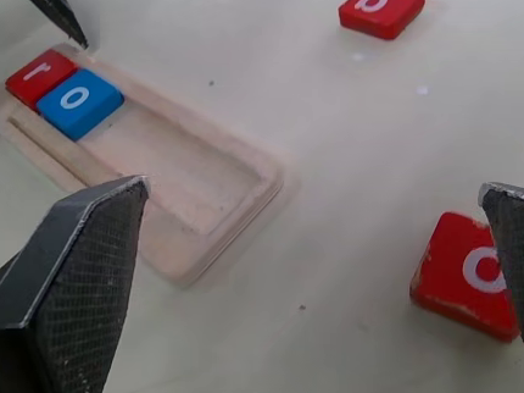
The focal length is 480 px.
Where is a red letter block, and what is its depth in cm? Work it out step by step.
Position in the image: (51, 68)
Edges: (18, 98), (61, 55)
Span in pixels = √((61 − 18)² + (98 − 55)²) = 61 px
Physical span ≈ 3.3 cm
Distance from the camera = focal length × physical span ÷ span in pixels = 480 × 3.3 ÷ 61 = 26.0 cm
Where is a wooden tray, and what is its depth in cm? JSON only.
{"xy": [213, 181], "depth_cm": 19.2}
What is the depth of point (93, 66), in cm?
25.3
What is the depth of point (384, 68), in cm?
20.4
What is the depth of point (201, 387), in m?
0.142
